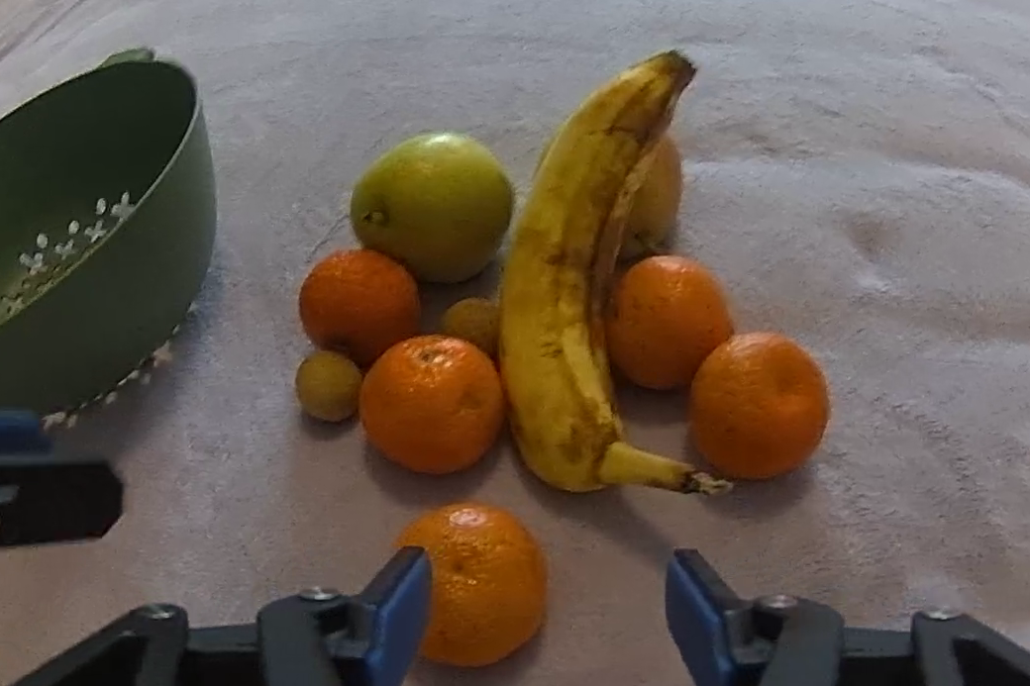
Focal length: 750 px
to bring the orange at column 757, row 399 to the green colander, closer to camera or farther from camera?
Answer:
farther
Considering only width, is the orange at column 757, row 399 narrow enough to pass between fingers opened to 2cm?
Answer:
no
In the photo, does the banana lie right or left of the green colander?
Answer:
right
